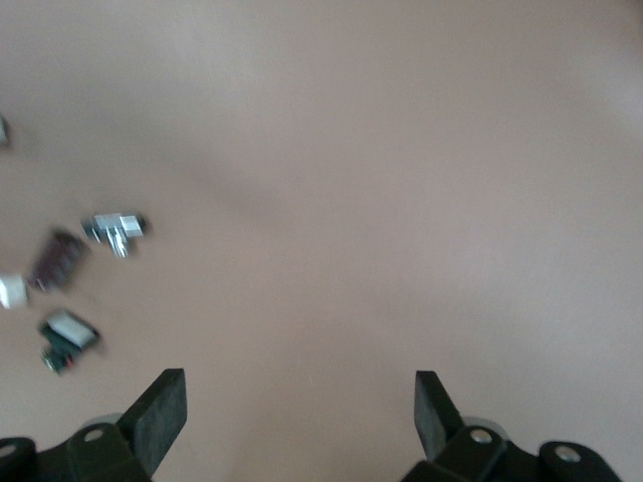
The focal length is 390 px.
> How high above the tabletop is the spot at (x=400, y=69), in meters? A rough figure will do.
about 0.00 meters
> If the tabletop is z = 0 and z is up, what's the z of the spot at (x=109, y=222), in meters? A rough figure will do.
about 0.02 meters
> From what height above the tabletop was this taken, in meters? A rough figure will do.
about 0.40 meters
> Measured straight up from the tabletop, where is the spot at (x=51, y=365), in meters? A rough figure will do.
about 0.02 meters
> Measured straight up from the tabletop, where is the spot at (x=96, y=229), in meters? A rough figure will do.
about 0.02 meters
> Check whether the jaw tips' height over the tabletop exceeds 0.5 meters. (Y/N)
N
